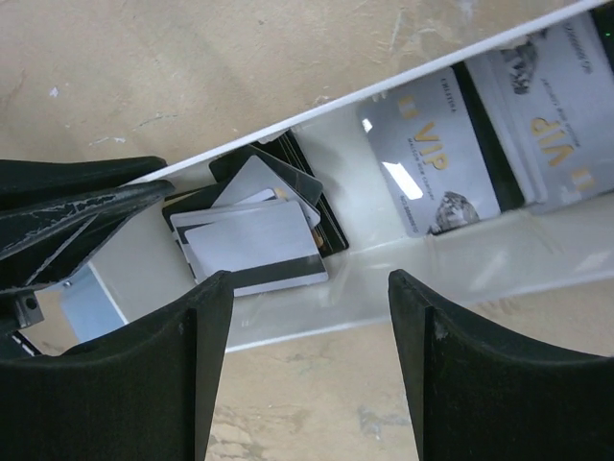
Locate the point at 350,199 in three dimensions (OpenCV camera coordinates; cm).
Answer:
(2.4, -2.3, 24.0)

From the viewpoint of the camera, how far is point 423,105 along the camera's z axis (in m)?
0.20

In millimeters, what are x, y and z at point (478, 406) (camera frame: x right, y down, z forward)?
(31, 32, 69)

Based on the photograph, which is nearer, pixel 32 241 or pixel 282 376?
pixel 32 241

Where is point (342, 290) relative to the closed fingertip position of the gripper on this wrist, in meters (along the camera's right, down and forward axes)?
(0.019, 0.018, 0.081)

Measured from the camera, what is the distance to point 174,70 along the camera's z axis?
0.23 m

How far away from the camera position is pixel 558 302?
236 mm

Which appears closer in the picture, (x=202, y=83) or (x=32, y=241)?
(x=32, y=241)

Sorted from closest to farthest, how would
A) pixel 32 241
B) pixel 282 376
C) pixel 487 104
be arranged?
pixel 32 241 < pixel 487 104 < pixel 282 376

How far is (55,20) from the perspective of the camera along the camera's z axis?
0.24 meters

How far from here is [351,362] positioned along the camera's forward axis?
0.29 m

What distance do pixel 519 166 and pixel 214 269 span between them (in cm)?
19.2

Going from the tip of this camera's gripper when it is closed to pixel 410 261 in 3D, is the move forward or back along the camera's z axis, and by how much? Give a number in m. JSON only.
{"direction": "forward", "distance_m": 0.081}

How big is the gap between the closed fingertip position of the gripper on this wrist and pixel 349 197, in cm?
10.2

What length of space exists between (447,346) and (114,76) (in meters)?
0.26

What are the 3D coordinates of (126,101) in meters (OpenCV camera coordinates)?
(-0.124, -0.089, 0.247)

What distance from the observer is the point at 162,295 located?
23.1 centimetres

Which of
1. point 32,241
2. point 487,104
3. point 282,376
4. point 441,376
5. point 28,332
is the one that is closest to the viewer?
point 441,376

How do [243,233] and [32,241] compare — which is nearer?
[32,241]

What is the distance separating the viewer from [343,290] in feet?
0.75

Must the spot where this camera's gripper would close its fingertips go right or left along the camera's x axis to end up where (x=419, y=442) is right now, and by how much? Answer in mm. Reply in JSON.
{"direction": "right", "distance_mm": 32}

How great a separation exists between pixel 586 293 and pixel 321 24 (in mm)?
225

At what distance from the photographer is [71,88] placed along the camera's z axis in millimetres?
252

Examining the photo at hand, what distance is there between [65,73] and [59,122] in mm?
35

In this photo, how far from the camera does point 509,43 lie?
0.584ft

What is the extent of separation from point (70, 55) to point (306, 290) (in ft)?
0.71

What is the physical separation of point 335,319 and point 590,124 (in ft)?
0.54
